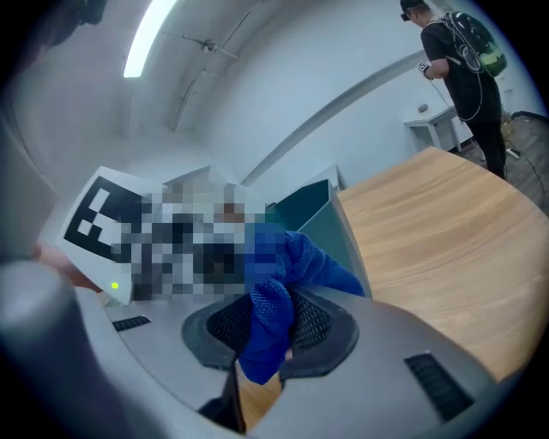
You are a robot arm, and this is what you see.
Answer this for the image: the cloth closer to the camera than point 357,118? Write 1 for yes and 0 for no.
Answer:
1
Estimate depth: the bin. Roughly is fine.
Answer:
0.3 m.
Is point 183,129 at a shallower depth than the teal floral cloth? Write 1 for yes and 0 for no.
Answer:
I can't see the teal floral cloth here.
